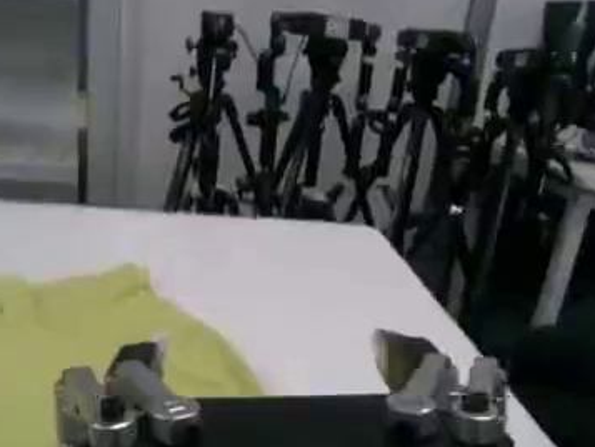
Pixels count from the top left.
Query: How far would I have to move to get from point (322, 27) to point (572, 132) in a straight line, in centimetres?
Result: 95.3 cm
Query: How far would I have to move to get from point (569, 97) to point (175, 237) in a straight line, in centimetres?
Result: 107.3 cm
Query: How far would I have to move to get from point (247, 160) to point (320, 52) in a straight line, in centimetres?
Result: 31.1 cm
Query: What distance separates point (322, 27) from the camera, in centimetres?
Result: 129.1 cm
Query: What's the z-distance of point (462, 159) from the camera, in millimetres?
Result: 1379 mm
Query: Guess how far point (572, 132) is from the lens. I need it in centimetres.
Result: 177.9 cm
